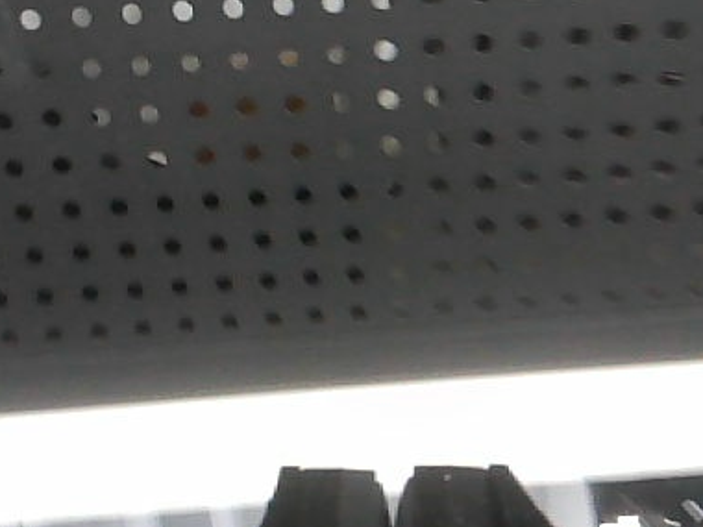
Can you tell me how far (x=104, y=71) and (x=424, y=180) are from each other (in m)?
0.11

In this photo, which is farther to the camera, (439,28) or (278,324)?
(278,324)

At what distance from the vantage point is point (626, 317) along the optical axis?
347mm

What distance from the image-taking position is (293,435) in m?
0.34

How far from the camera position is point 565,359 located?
0.35 meters

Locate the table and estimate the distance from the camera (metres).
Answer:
(359, 418), 0.343 metres

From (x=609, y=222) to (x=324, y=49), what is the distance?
0.395 ft

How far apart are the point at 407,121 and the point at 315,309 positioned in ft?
0.27

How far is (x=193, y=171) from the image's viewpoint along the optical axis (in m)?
0.33

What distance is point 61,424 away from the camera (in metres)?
0.35

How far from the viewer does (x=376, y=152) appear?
1.058 ft

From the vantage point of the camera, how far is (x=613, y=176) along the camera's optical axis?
328mm

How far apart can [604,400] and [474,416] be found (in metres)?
0.05

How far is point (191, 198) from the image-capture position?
1.080 feet

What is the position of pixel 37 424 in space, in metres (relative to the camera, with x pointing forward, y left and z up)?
(0.353, 0.118, -0.061)

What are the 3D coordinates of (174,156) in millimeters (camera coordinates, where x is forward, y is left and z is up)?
(323, 61, 37)

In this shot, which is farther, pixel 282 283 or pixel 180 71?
pixel 282 283

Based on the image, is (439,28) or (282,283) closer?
(439,28)
